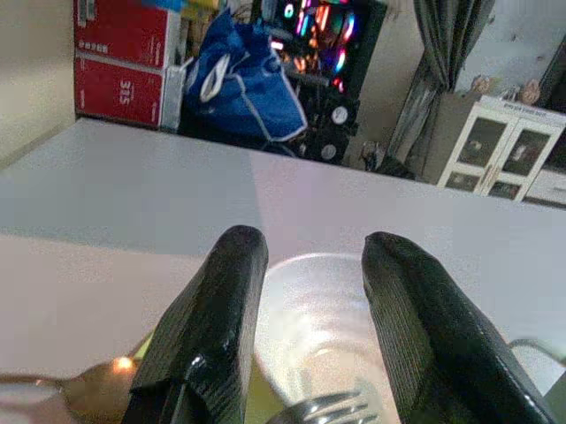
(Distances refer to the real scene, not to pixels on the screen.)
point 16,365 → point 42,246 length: 12.8 cm.
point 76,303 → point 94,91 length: 55.3 cm.
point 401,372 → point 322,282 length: 18.8 cm.
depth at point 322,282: 26.2 cm.
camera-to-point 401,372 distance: 7.5 cm.
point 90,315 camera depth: 26.0 cm.
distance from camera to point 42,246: 31.3 cm.
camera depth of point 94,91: 68.1 cm.
